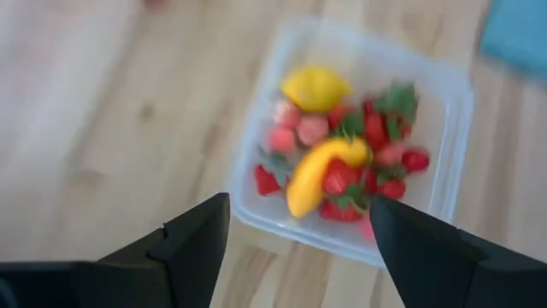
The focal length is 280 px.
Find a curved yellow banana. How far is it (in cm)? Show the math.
Location: (320, 171)
Edge pixels: (287, 202), (356, 139)
Size in pixels = sqrt((356 - 287)**2 + (202 - 139)**2) = 93 px
Actual size ~ 8.1 cm
Depth = focal length * actual size / size in pixels = 280 * 8.1 / 93 = 24.4 cm
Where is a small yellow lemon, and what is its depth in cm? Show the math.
Location: (315, 87)
Edge pixels: (294, 69), (335, 106)
Size in pixels = sqrt((335 - 294)**2 + (106 - 69)**2) = 55 px
Actual size ~ 4.9 cm
Depth = focal length * actual size / size in pixels = 280 * 4.9 / 55 = 24.9 cm
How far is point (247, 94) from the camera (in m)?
0.273
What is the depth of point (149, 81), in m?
0.264
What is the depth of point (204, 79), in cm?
27.0
